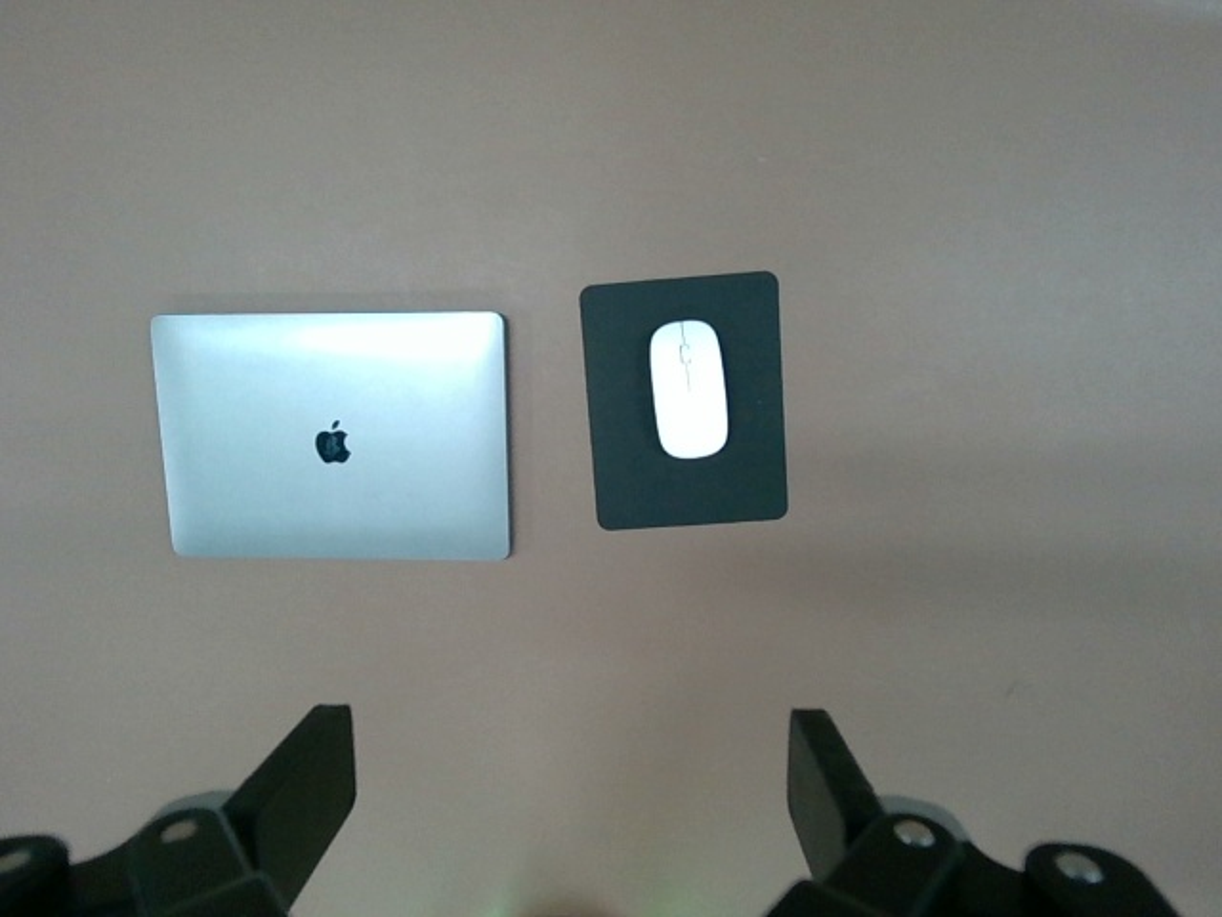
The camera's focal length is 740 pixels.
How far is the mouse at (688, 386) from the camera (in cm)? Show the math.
True size ≈ 11.2 cm
Opposite edges: (682, 319), (695, 456)
Apparent size = √((695 - 682)² + (456 - 319)²) = 138 px
Depth = focal length · true size / apparent size = 740 · 11.2 / 138 = 60.1 cm
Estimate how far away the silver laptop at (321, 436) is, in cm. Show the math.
True size ≈ 30.3 cm
Opposite edges: (163, 436), (506, 436)
Apparent size = 506 - 163 = 343 px
Depth = focal length · true size / apparent size = 740 · 30.3 / 343 = 65.4 cm
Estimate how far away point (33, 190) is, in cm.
61.9
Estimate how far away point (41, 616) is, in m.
0.676
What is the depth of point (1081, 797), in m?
0.669
